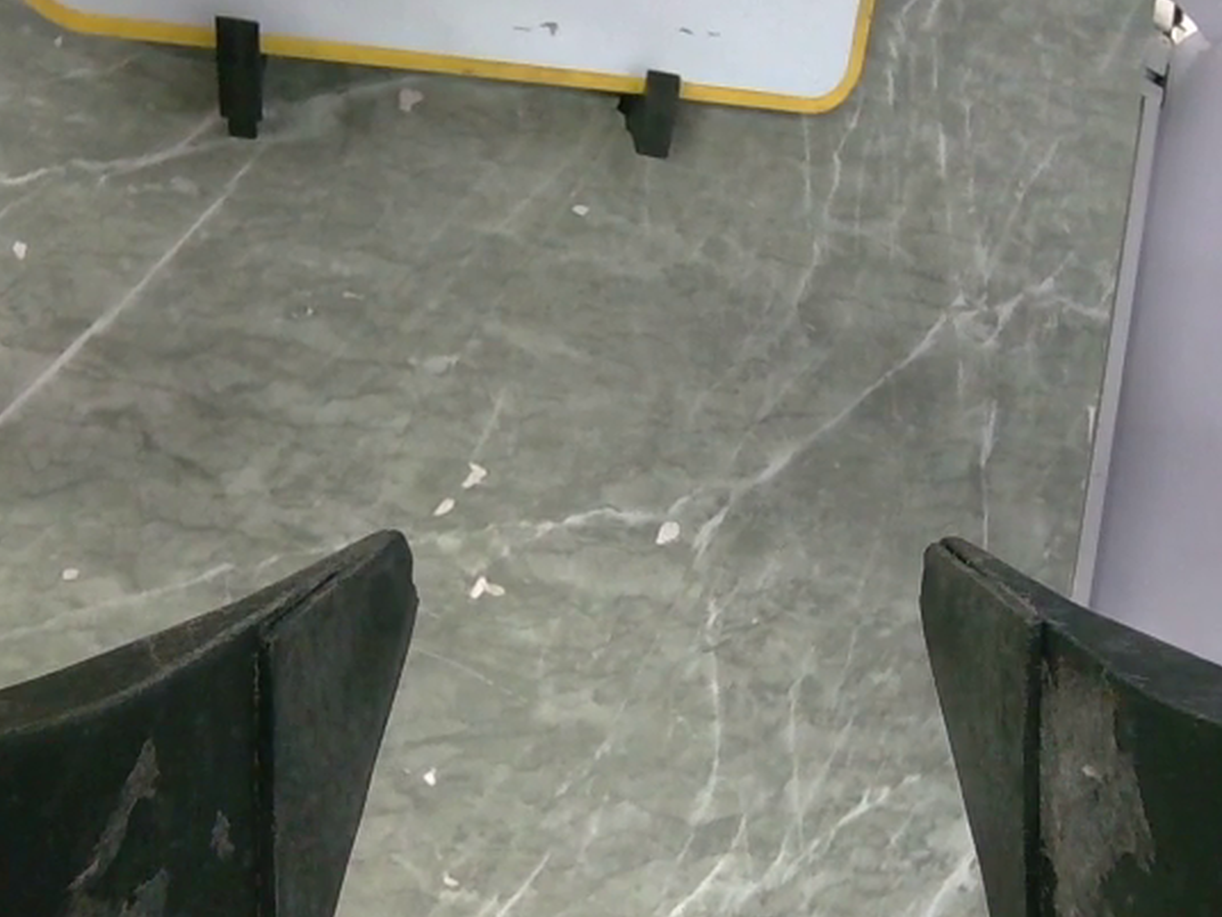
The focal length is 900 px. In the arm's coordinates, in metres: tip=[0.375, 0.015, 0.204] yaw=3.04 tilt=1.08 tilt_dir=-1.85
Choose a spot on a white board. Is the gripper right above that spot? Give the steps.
White board: pixel (742, 1)
Going straight down, the gripper lands at: (524, 571)
Offset right in the image: about 0.068 m
Offset up in the image: about 0.219 m
Image right, in the arm's axes = (cos(yaw), sin(yaw)) = (cos(3.04), sin(3.04)) = (-0.995, 0.101)
Image up, in the arm's axes = (-sin(yaw), cos(yaw)) = (-0.101, -0.995)
Move = offset right * image right + offset up * image up = 0.068 * (-0.995, 0.101) + 0.219 * (-0.101, -0.995) = (-0.090, -0.211) m
Goal = tip + move = (0.375, 0.015) + (-0.090, -0.211) = (0.285, -0.196) m
Distance to move = sqrt((-0.090)^2 + (-0.211)^2) = 0.229 m
Lined up (within 0.02 m)? 0.229 >= 0.02, so no
